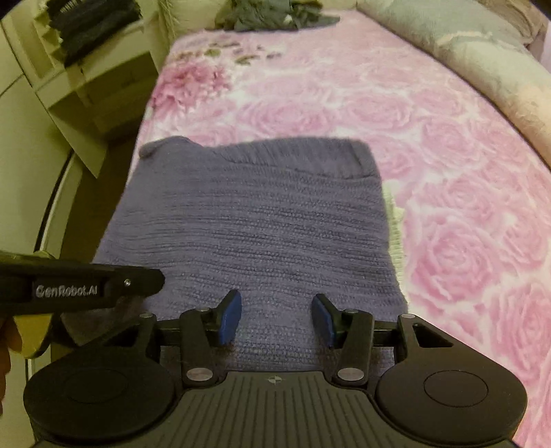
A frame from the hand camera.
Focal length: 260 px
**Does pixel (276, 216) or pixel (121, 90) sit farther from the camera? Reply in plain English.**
For pixel (276, 216) versus pixel (121, 90), the deeper object is pixel (121, 90).

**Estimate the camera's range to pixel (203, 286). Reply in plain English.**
Along the camera's viewing axis, pixel (203, 286) is 5.8 in out.

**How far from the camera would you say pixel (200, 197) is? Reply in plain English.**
Looking through the camera, pixel (200, 197) is about 7.5 in away.

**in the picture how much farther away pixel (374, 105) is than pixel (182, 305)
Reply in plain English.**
Taking pixel (182, 305) as the reference, pixel (374, 105) is farther away by 8.0 in.

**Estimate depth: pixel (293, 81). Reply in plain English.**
Measured from the camera, pixel (293, 81) is 15.6 in away.

